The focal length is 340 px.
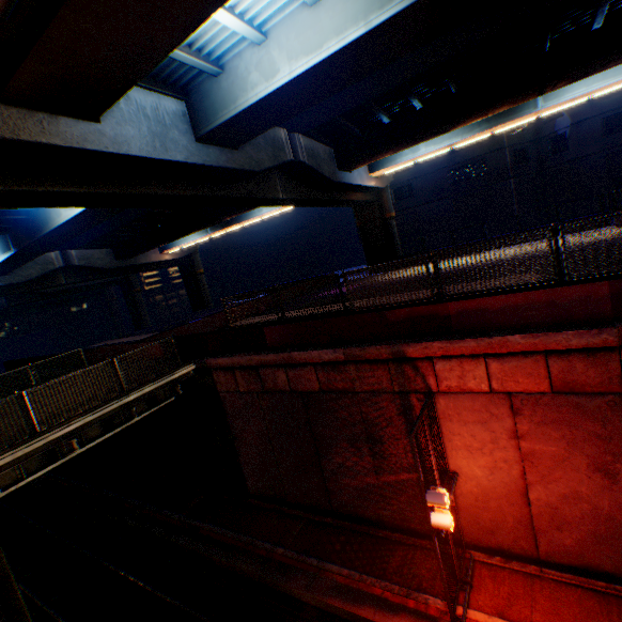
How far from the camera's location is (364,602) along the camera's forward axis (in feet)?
29.8

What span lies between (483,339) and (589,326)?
1.94m

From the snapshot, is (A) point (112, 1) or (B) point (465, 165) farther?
(B) point (465, 165)

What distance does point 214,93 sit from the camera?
35.3 ft

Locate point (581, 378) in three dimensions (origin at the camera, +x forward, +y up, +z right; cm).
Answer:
(742, -144, 574)

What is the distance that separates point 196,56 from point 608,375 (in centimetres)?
1292

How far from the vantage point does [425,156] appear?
78.9 feet

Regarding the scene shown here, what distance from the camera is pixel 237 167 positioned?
13233 mm

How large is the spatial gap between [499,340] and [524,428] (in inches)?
90.2

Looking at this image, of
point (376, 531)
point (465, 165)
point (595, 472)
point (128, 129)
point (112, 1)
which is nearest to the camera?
point (112, 1)

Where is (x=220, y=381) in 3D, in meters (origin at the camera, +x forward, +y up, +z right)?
(13.32, -2.74, -3.55)

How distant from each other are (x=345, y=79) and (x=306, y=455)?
12224 millimetres

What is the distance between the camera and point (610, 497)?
7.75m

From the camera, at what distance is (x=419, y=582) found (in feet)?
30.4

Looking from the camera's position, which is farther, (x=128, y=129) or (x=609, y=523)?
(x=128, y=129)

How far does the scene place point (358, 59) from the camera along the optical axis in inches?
366

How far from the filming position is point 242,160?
13493 mm

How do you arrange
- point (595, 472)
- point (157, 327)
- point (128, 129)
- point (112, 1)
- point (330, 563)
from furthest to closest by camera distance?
1. point (157, 327)
2. point (330, 563)
3. point (128, 129)
4. point (595, 472)
5. point (112, 1)

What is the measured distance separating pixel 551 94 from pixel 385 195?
42.0ft

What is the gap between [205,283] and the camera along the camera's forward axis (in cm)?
4523

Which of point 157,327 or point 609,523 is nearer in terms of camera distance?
point 609,523

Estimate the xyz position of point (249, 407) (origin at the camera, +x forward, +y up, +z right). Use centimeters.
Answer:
(1295, -368, -235)

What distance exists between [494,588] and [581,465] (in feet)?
12.7
